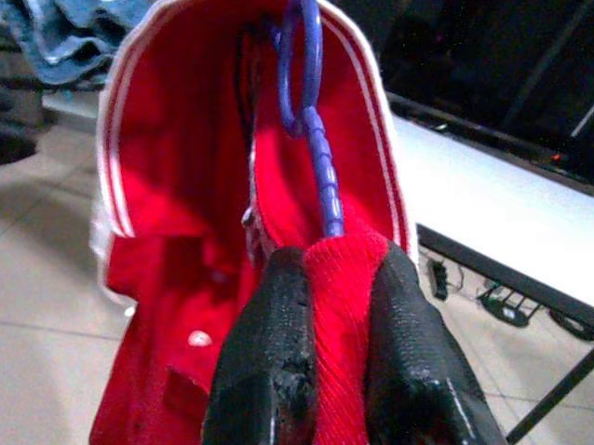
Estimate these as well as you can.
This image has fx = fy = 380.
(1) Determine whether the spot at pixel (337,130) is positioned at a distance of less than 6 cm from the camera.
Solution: no
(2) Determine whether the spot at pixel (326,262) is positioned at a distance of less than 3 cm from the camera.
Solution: no
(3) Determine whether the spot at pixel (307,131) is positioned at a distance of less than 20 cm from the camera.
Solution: yes
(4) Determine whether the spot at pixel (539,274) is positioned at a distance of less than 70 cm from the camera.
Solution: yes
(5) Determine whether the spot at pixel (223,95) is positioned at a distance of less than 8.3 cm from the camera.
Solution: no
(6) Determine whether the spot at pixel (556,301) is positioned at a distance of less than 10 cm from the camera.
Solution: no
